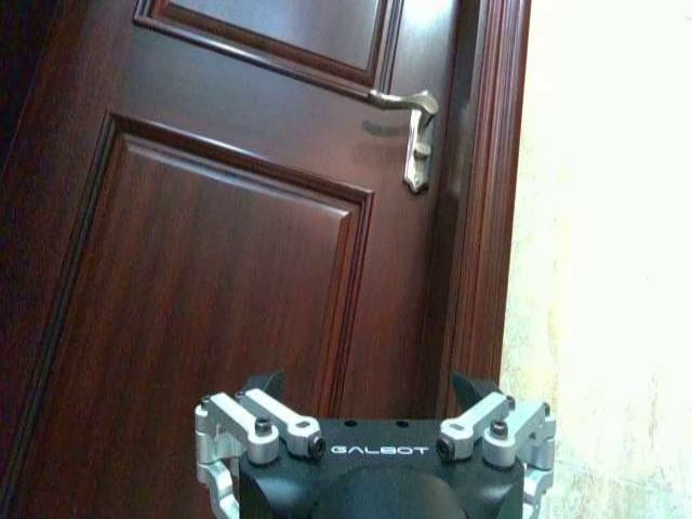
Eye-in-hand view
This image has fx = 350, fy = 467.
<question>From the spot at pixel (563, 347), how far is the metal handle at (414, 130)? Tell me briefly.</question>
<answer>Estimated: 35.3 centimetres.</answer>
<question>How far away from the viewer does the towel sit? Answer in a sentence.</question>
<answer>This photo doesn't show any towel.</answer>
